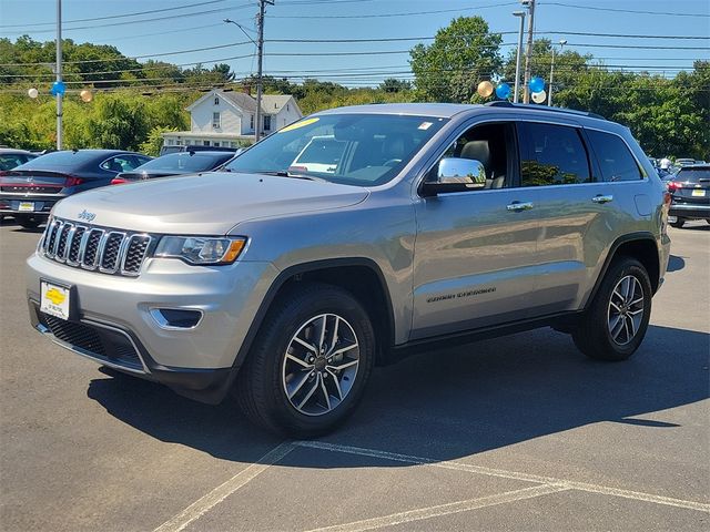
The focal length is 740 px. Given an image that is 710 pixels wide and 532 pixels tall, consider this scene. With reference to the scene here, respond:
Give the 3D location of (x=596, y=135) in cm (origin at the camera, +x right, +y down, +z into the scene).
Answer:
(198, -107, 607)

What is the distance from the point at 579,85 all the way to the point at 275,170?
7279 cm

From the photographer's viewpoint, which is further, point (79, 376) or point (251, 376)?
point (79, 376)

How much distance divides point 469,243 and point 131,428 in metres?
2.36

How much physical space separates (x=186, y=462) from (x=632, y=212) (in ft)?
13.6

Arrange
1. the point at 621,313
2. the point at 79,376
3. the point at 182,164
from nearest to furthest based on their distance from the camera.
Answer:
the point at 79,376
the point at 621,313
the point at 182,164

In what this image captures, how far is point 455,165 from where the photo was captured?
14.8 ft

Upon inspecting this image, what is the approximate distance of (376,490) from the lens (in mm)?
3627

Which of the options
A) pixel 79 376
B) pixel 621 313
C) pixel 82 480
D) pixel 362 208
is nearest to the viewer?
pixel 82 480

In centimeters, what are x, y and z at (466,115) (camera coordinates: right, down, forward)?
(76, -102, 503)

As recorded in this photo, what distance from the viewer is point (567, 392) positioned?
17.6ft

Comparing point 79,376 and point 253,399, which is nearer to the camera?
point 253,399

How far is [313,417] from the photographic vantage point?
4.20 metres

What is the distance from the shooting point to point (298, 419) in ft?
13.5

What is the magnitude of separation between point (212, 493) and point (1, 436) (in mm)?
1391

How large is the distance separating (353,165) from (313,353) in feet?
4.36

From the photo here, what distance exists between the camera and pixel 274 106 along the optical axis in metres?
77.9

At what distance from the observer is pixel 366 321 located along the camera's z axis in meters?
4.34

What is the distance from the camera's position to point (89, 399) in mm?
4711

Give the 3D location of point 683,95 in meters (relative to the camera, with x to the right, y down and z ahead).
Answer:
(30.37, -15.72, 68.25)

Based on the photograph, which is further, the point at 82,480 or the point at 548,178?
the point at 548,178

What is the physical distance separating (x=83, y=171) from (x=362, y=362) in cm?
993

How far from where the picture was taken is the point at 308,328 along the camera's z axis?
4148mm
